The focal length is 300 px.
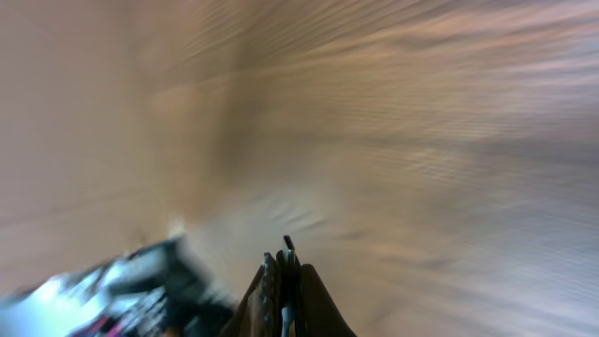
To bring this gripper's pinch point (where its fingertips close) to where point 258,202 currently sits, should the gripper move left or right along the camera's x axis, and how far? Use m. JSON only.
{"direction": "left", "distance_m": 0.051}

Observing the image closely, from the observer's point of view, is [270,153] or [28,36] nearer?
[270,153]

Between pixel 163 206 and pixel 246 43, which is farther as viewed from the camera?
pixel 163 206

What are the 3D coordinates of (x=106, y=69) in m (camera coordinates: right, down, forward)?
(-0.434, -0.222, 0.686)

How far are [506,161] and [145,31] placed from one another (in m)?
0.673

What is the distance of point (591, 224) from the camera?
0.481 feet

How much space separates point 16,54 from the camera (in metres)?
0.594

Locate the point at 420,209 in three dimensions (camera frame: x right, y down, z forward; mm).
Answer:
(90, 31, 219)

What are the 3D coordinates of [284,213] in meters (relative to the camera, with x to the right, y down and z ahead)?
(-0.014, 0.057, 0.367)

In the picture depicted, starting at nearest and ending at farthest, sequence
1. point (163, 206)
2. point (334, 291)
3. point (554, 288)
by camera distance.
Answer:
point (554, 288), point (334, 291), point (163, 206)

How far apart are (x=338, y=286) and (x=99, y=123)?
27.07 inches

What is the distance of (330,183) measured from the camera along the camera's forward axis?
289mm

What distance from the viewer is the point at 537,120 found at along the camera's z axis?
15.3 cm

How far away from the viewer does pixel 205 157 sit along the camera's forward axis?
0.528 m

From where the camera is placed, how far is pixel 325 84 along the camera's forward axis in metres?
0.262

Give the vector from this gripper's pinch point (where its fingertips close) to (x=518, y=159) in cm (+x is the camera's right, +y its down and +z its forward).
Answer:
(12.1, -3.9, 6.9)

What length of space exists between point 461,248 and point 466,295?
0.115 feet

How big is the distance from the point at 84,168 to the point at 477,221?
82.6 cm

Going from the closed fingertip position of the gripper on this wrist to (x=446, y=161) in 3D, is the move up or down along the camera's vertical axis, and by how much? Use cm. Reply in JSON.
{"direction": "up", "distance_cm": 3.8}

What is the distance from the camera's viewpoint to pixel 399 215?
236 mm

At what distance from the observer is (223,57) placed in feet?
1.278

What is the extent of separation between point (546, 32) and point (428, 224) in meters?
0.131

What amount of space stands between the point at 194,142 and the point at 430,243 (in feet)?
1.465

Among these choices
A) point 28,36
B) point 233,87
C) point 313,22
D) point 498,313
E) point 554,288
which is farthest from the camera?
point 28,36

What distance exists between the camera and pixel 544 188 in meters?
0.158

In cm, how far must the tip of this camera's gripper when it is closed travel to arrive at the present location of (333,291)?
25.7
